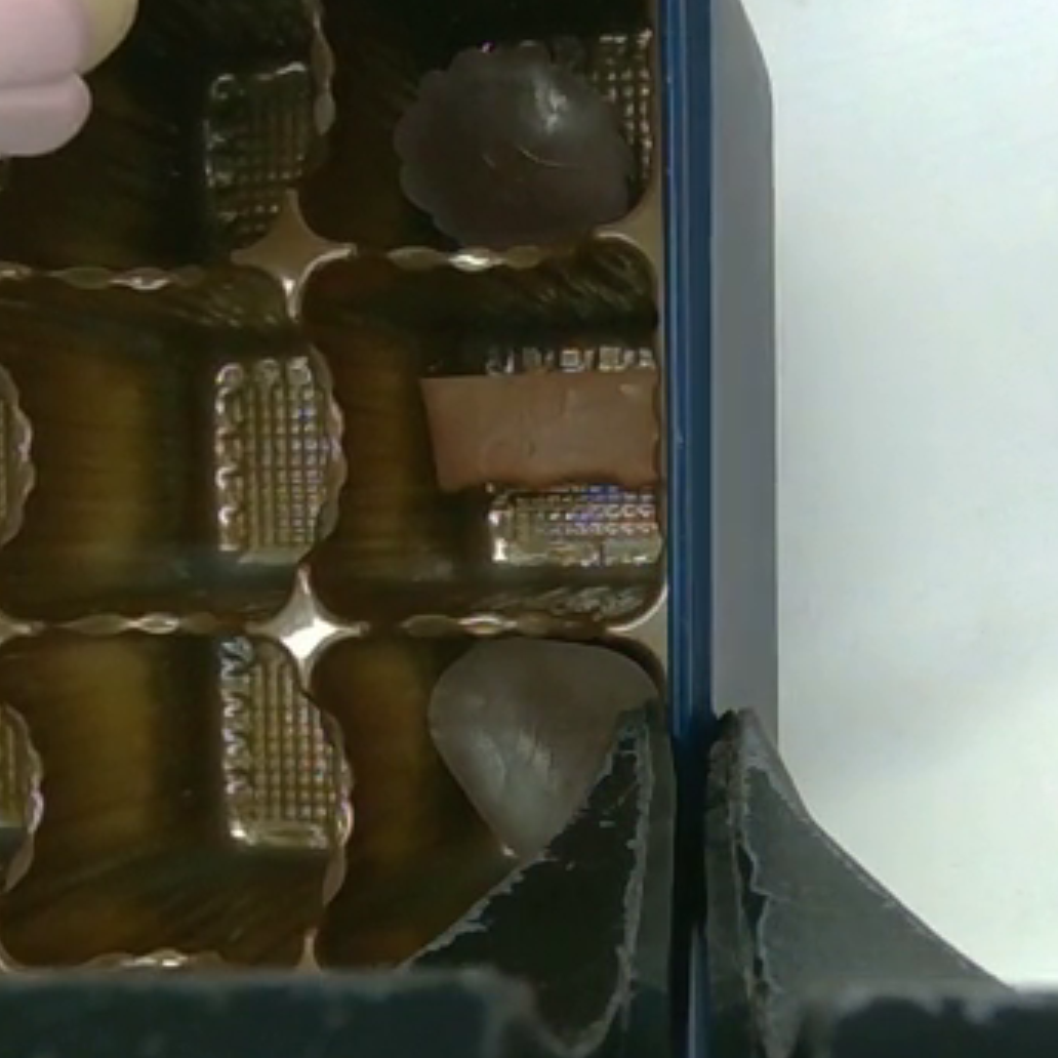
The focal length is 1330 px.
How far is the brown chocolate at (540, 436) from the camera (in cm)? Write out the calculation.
True span ~ 1.5 cm
Opposite edges: (539, 375), (541, 488)
Apparent span = sqrt((541 - 539)**2 + (488 - 375)**2) = 113 px
Distance = focal length * true span / apparent span = 1330 * 1.5 / 113 = 17.7 cm
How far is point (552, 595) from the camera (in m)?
0.180
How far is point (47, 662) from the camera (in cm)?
18.5
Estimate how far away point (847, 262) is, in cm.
28.9
